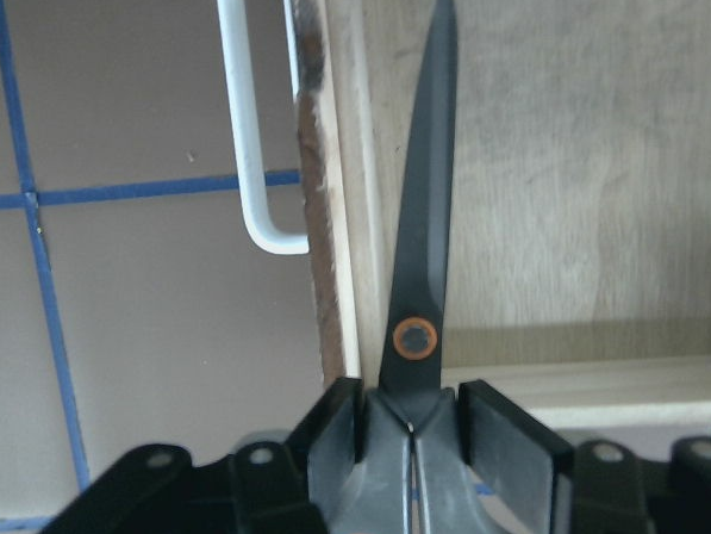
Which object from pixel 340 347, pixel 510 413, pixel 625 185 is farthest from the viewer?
pixel 625 185

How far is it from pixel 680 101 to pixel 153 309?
0.344m

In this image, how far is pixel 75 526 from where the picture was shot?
0.087m

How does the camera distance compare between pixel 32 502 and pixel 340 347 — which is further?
pixel 32 502

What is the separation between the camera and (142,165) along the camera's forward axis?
1.251ft

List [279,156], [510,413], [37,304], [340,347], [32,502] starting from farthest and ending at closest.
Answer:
[32,502] > [37,304] > [279,156] > [340,347] > [510,413]

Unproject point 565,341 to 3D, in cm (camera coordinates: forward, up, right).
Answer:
(26.7, -3.6, 10.2)

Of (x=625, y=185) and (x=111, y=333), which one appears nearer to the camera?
(x=625, y=185)

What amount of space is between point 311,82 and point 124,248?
0.237 m

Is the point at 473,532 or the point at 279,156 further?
the point at 279,156

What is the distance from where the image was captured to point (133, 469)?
10.1cm

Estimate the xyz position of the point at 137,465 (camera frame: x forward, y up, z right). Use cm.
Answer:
(10.2, -3.6, -3.9)

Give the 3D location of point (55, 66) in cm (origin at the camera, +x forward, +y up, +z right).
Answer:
(37.2, 13.3, -19.9)

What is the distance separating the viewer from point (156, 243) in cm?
39.1

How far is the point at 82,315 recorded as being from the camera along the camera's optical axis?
15.84 inches

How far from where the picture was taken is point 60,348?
16.06 inches

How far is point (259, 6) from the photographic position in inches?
14.16

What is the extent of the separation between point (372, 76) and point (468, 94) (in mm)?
46

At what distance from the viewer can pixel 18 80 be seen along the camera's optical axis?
14.75 inches

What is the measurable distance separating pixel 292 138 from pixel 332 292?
191mm

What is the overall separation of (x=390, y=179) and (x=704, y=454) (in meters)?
0.190

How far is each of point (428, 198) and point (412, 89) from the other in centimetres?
14.3

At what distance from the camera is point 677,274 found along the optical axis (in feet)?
0.833
